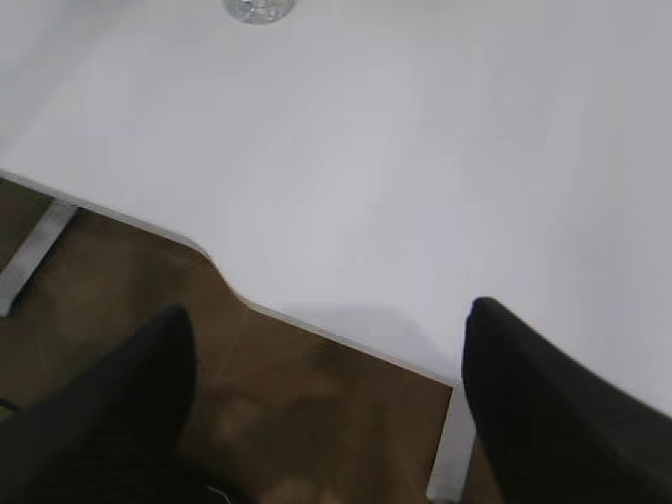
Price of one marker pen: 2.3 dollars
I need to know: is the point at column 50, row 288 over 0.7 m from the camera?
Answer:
yes
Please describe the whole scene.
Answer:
A smooth white tabletop with a curved step in its edge fills most of the view, with a shiny, clear-looking round object partly visible at the top. Below the table's edge there is a brown surface and some pale leg-like bars. Dark, blurry shapes come in from the bottom of the frame.
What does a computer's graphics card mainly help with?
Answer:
Producing images for the display
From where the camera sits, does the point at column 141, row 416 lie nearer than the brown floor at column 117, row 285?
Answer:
yes
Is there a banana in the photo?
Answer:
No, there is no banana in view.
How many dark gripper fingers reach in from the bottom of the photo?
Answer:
Two dark gripper fingers are visible.
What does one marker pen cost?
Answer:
One marker pen costs 2.3 dollars.
